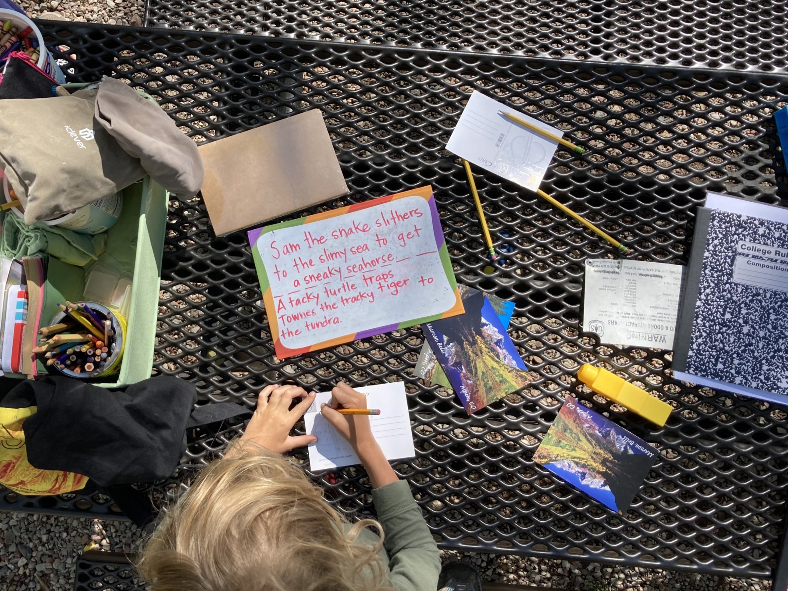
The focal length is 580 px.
the green storage bin depth: 30.3 inches
the plastic cup of crayons at x=0, y=51 / the brown cardboard folder at x=271, y=172 distance: 14.9 inches
viewer distance to the point at x=456, y=326: 32.8 inches
